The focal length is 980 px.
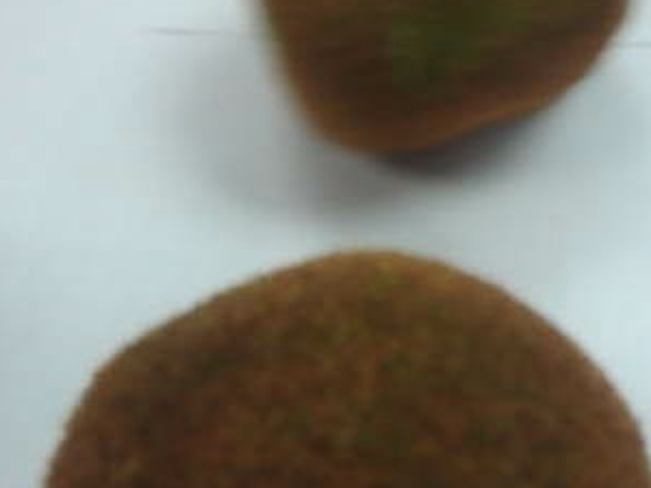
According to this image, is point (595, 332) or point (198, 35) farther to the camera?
point (198, 35)

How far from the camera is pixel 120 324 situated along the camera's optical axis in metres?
0.18

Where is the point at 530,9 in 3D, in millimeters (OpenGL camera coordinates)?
(35, 40, -166)

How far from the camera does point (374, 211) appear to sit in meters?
0.19

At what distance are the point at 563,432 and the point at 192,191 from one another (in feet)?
0.43

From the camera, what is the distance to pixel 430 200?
0.633ft

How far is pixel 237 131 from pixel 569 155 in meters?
0.07

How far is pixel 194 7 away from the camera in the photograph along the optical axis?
0.22 meters

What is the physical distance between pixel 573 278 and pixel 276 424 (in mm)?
117

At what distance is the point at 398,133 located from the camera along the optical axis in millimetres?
175

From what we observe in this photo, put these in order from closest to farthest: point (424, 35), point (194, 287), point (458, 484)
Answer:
1. point (458, 484)
2. point (424, 35)
3. point (194, 287)

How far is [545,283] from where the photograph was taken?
18.2cm

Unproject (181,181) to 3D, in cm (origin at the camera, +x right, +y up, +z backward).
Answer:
(-2.7, 1.2, -19.9)

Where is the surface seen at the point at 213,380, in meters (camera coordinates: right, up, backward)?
(-0.009, -0.011, -0.082)

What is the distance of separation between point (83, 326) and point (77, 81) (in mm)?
57

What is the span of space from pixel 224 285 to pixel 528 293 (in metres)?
0.06

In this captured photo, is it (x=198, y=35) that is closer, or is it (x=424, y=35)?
(x=424, y=35)

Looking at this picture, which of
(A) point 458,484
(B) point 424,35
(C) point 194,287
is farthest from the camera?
(C) point 194,287

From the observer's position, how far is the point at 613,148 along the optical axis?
0.646 ft

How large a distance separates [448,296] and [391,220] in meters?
0.10

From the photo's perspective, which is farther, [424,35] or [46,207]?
[46,207]

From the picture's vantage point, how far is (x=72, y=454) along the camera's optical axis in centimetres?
8.5

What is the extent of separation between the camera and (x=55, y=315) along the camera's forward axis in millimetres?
185
